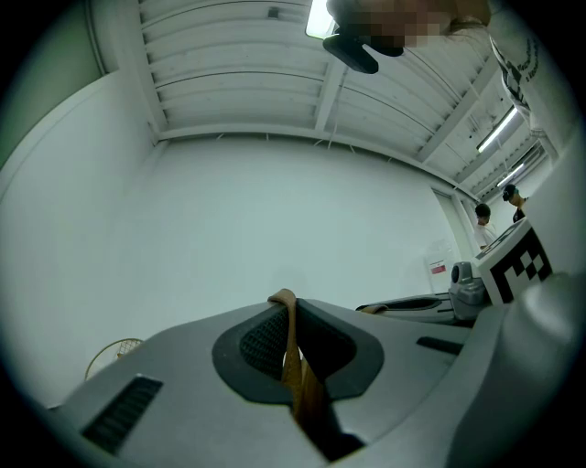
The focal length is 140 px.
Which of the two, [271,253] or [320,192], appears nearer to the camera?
[271,253]

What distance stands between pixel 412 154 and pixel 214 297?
359.5 cm

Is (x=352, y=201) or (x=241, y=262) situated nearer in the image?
(x=241, y=262)

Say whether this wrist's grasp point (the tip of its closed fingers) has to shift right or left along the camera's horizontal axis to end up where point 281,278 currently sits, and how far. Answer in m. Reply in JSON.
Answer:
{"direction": "left", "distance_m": 0.098}

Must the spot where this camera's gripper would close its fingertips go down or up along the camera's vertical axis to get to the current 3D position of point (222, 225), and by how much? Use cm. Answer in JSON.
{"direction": "up", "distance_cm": 11.7}

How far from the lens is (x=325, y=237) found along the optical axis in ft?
3.879

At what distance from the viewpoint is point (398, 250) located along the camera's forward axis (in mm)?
1253

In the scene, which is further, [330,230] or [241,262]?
[330,230]

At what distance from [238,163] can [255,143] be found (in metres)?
0.469

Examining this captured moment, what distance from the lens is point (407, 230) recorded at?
139.4 centimetres

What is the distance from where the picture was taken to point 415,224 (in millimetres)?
1466

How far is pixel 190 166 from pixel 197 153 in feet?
0.901

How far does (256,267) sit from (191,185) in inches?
42.88

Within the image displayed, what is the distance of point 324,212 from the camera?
1294 mm

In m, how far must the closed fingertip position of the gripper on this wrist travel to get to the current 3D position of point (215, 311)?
1.000

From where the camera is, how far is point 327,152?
5.722ft

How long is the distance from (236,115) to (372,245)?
2.287 meters

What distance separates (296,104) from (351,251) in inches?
74.93

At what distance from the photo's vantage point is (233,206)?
116.7 centimetres

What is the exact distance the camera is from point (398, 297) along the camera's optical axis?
40.81 inches

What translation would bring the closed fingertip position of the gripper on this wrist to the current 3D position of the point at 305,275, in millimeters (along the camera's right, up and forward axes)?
(79, -270, 905)

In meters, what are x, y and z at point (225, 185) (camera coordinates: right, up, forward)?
(-0.674, 0.475, 1.249)

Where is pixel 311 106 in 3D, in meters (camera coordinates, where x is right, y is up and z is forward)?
(0.235, 1.663, 1.427)

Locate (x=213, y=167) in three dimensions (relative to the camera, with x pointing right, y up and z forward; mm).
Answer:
(-884, 723, 1321)

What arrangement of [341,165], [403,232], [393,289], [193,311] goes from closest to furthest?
[193,311] → [393,289] → [403,232] → [341,165]

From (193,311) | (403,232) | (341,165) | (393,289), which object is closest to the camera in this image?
(193,311)

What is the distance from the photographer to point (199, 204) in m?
1.112
